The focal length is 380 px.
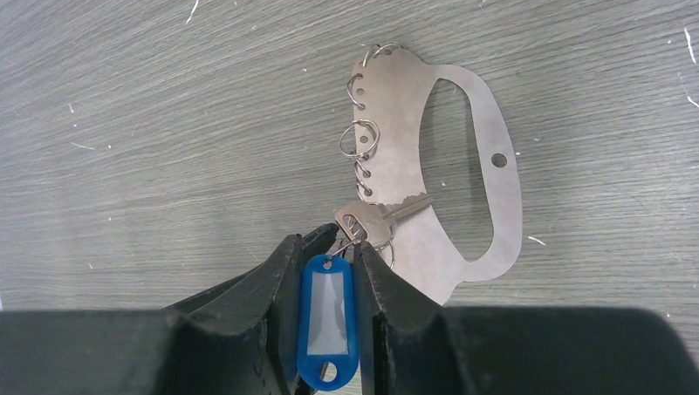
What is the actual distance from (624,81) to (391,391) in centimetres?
20.3

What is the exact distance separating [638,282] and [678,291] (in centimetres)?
1.7

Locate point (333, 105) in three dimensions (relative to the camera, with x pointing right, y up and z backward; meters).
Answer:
(-0.011, 0.062, -0.256)

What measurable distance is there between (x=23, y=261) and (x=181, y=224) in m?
0.288

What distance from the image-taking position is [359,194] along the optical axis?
224 mm

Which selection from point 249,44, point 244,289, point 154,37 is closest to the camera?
point 244,289

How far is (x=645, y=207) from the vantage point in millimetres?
194

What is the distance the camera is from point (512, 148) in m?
0.215

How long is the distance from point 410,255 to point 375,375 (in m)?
0.147

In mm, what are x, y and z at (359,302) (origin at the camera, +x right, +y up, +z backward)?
(3, -33, -117)

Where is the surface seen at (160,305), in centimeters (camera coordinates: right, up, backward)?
(-18.3, -10.5, -35.6)

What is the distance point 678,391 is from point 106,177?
0.426 metres

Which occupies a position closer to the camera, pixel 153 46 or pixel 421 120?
pixel 421 120

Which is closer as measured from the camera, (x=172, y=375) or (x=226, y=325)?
(x=172, y=375)

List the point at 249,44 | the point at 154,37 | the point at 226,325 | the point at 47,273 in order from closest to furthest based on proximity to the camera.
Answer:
1. the point at 226,325
2. the point at 249,44
3. the point at 154,37
4. the point at 47,273

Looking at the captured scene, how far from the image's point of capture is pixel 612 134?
19.6 cm

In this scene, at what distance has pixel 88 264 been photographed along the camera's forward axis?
1.296 feet

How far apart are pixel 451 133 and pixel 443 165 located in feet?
0.063

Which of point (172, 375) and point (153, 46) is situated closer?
point (172, 375)

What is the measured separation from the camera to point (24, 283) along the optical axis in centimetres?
45.5

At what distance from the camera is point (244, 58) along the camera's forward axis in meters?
0.279

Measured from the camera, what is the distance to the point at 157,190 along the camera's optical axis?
33.6 centimetres

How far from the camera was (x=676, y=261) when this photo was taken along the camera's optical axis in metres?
0.192
